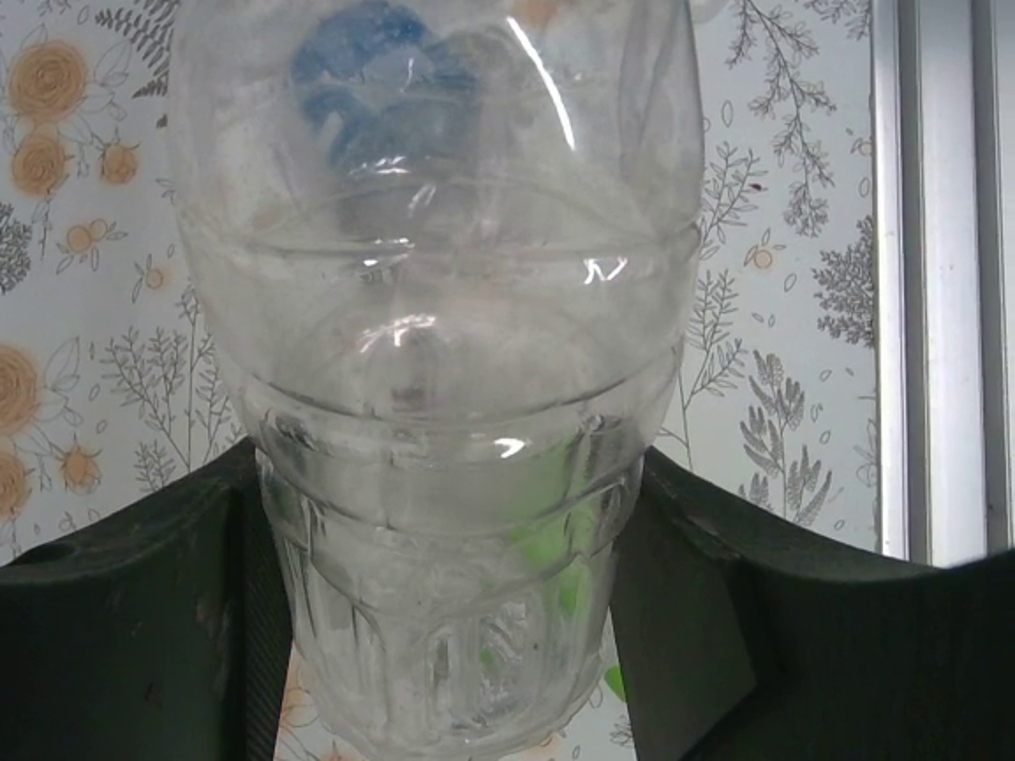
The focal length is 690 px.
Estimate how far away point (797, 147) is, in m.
0.29
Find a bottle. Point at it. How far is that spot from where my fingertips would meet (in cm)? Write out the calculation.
Where the fingertips would meet: at (450, 426), depth ~ 14.9 cm
Bottle: at (437, 113), depth ~ 29.2 cm
Ahead = object depth - fingertip depth = 29.2 - 14.9 = 14.3 cm
Right of the fingertips ~ -0.4 cm
Down from the fingertips ~ -11.4 cm
Distance = sqrt(ahead**2 + right**2 + down**2) = sqrt(14.3**2 + (-0.4)**2 + (-11.4)**2) = 18.3 cm
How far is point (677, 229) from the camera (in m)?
0.29
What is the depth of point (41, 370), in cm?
31.1
